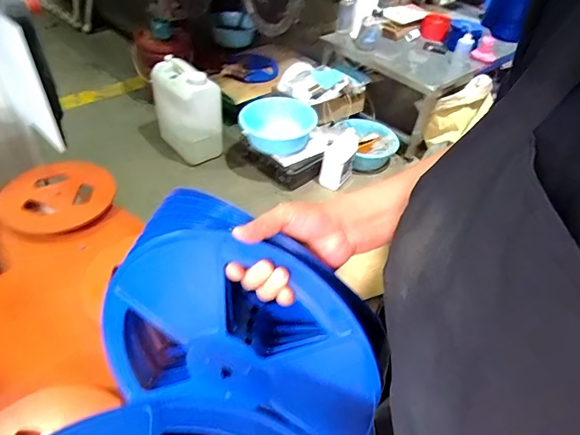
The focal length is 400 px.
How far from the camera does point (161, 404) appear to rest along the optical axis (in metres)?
0.468

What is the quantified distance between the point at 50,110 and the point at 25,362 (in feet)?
1.872

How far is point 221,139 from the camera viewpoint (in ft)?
6.166

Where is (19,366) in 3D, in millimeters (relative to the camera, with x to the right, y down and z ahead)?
(-498, 276, 734)

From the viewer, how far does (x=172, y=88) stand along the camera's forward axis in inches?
63.07

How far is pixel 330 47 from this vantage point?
6.550 feet

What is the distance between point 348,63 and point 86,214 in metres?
1.619

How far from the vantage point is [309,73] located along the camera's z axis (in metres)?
1.955

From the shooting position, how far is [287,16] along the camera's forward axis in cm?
203.0

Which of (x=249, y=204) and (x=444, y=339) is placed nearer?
(x=444, y=339)

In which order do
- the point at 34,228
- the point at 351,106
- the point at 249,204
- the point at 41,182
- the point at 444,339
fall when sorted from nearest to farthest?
the point at 444,339, the point at 34,228, the point at 41,182, the point at 249,204, the point at 351,106

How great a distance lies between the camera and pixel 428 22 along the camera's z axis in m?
2.074

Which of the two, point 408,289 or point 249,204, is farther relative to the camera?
point 249,204

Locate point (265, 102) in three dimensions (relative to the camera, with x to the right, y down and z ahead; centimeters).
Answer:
(-11.1, -52.0, 180.6)

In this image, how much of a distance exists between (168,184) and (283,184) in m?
0.559

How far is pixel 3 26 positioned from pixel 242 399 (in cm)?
93.8

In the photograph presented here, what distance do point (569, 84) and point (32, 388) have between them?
35.61 inches

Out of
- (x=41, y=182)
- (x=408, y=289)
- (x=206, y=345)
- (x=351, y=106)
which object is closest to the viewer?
(x=408, y=289)

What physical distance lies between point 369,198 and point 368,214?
0.016 metres

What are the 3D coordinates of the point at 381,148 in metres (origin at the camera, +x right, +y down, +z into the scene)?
(0.431, -0.327, 1.882)

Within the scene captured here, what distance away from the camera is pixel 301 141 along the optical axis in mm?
1766

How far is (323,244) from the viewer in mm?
393

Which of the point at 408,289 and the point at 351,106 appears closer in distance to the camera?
the point at 408,289
